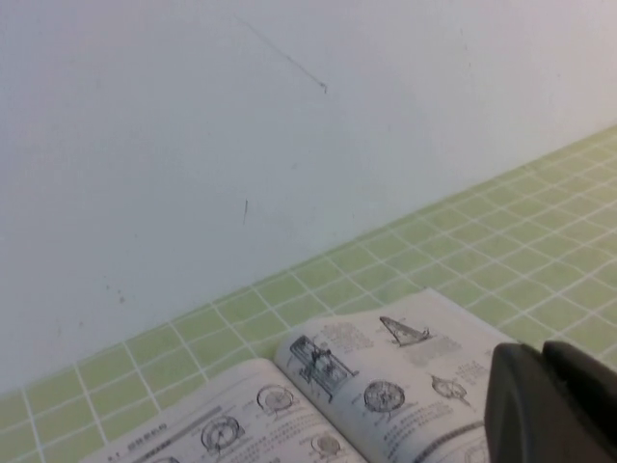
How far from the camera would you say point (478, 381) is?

48.3 cm

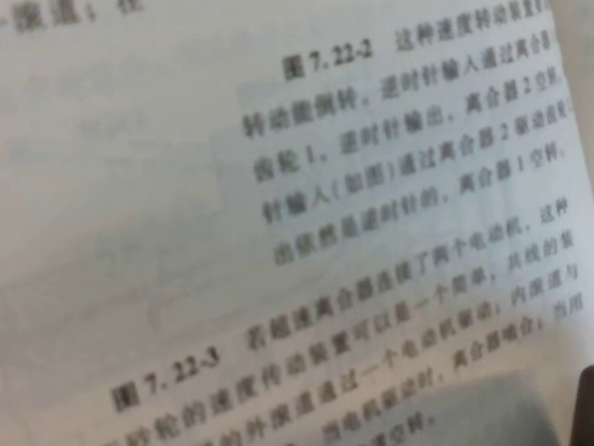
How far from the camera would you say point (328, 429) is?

10.8 cm

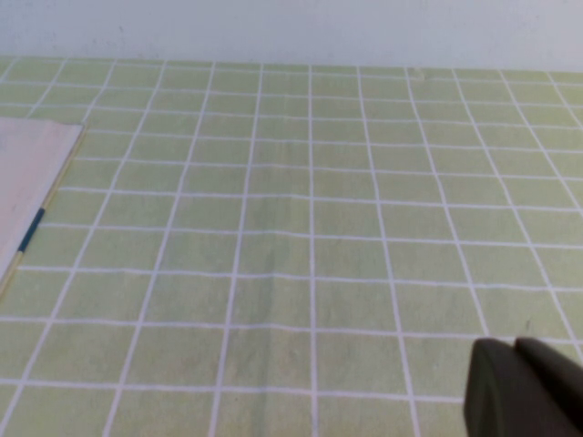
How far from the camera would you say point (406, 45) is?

55.9 cm

